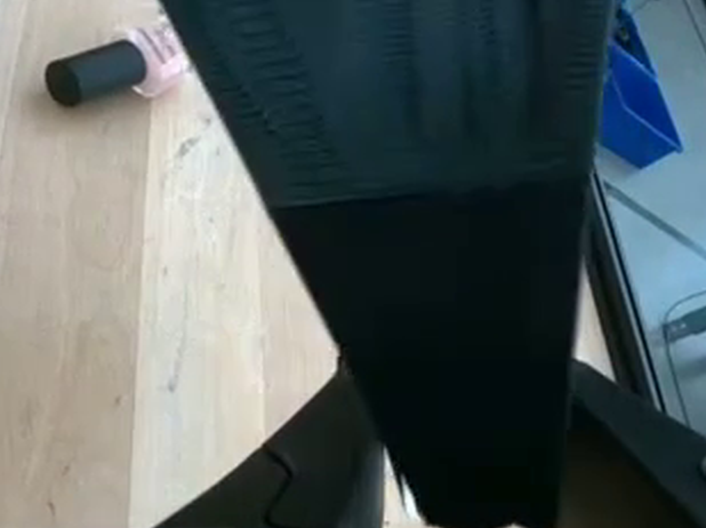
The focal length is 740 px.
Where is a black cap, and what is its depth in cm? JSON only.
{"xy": [97, 72], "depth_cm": 23.8}
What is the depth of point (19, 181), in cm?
21.7
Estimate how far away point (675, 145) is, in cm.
317.7
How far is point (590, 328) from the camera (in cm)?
43.6
